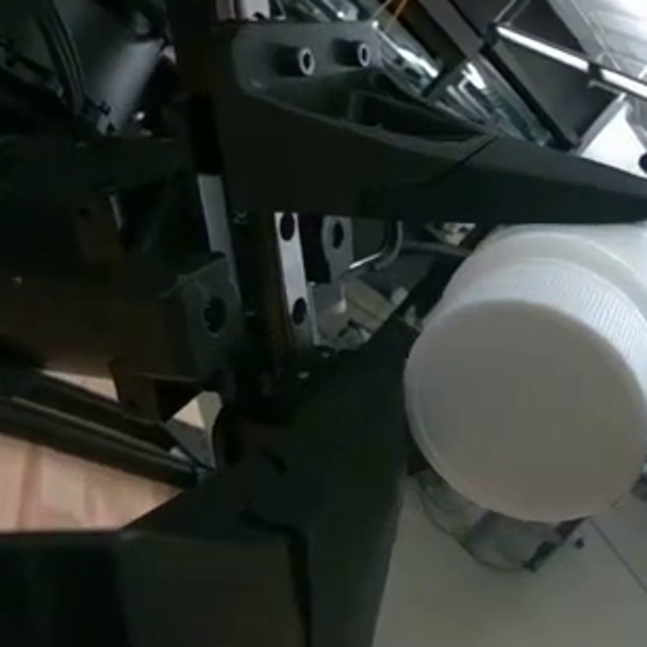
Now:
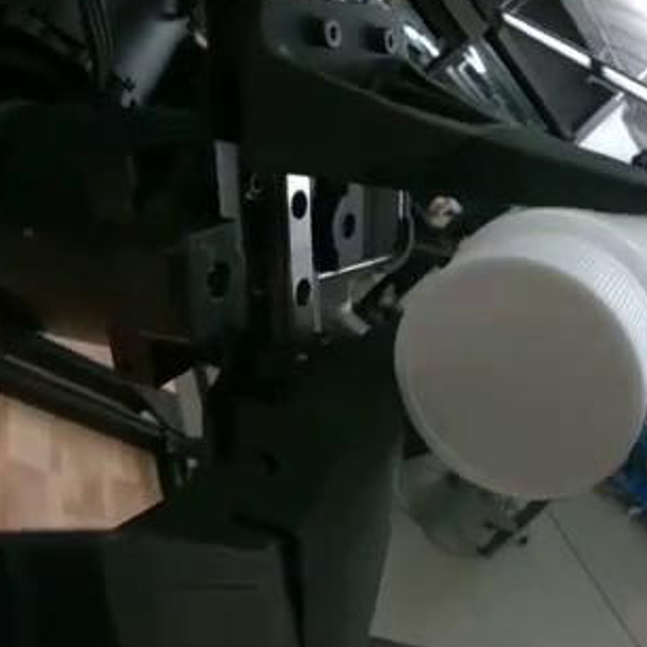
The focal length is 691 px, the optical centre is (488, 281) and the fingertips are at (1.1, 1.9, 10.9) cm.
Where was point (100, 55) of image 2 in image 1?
[71, 81]
